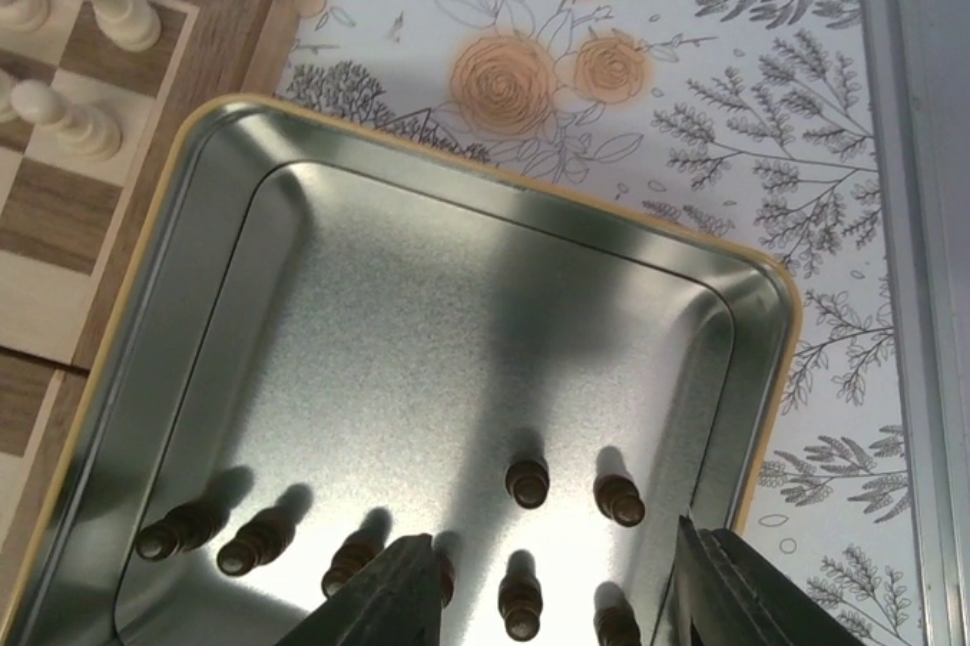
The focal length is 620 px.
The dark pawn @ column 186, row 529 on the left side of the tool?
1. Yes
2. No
1.
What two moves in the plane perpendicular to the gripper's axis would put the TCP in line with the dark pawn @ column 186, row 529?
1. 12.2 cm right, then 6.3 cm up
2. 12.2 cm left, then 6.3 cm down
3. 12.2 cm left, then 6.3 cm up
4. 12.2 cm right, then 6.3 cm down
2.
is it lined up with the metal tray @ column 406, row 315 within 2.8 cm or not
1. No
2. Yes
1.
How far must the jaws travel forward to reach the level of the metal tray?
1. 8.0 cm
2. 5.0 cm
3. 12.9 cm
3.
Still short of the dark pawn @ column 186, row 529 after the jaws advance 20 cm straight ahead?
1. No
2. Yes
1.
